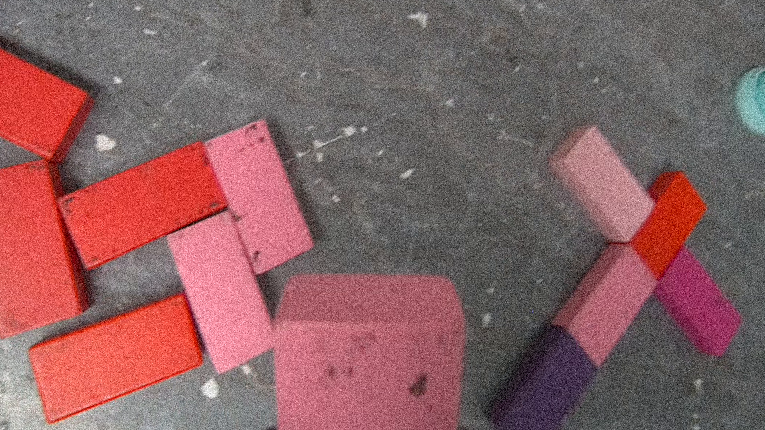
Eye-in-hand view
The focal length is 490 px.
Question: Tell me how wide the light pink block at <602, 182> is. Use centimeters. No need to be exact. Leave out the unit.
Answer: 3

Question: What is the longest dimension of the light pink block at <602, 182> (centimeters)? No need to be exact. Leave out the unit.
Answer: 6

